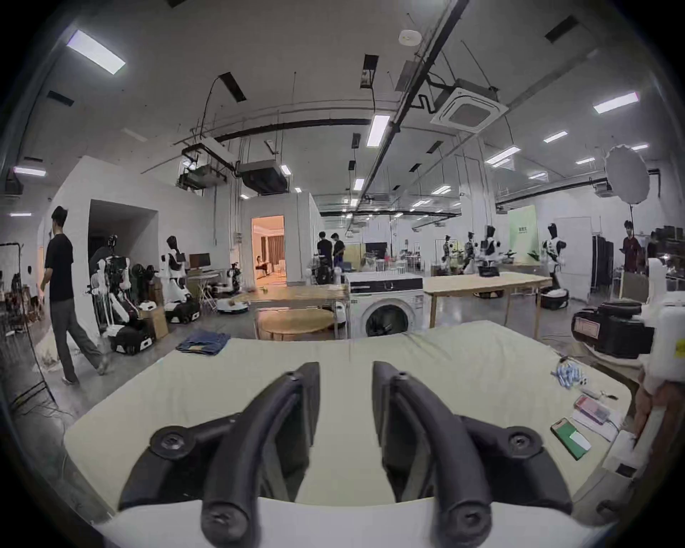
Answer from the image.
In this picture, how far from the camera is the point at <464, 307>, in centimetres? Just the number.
336.6
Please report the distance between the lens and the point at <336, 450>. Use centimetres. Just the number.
38.2
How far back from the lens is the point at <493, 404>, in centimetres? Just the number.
44.0
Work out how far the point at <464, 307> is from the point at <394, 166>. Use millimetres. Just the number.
7010
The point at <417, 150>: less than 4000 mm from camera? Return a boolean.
false
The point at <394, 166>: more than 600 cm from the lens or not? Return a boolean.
true
